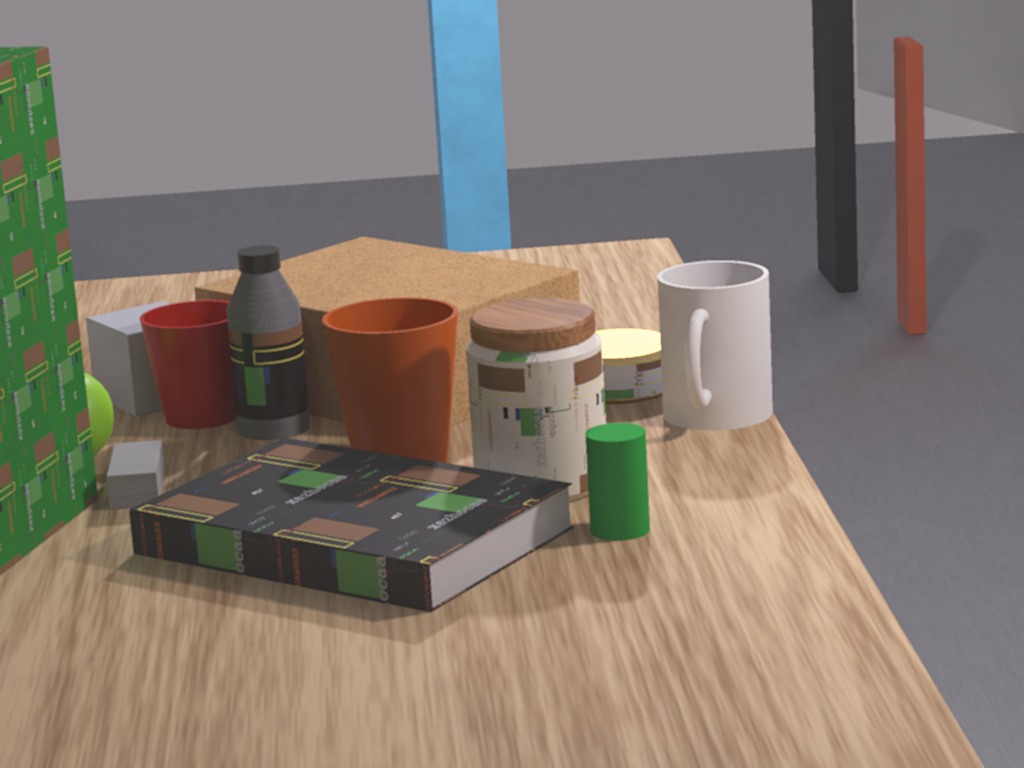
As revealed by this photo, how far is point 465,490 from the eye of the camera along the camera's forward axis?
157.8 centimetres

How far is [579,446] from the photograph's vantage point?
1.624 m

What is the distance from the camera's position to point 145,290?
7.341ft

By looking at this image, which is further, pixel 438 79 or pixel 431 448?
pixel 438 79

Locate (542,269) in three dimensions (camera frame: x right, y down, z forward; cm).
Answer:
(2.3, -8.6, 189.2)

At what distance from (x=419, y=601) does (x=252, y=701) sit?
146 mm

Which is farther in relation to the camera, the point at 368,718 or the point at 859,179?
the point at 859,179

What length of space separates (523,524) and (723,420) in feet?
0.870

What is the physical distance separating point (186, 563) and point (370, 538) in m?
0.133

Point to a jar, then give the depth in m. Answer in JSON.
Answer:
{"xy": [535, 388], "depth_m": 1.604}

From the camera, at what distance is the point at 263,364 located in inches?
70.15

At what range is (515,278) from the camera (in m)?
1.871

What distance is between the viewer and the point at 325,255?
1.975 m

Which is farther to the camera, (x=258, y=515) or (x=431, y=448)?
(x=431, y=448)

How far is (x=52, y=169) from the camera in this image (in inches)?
63.61

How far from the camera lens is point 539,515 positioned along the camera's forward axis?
155.6 centimetres

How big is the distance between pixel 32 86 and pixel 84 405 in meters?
0.218

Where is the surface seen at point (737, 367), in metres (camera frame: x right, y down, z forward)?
(0.156, -0.011, 1.750)
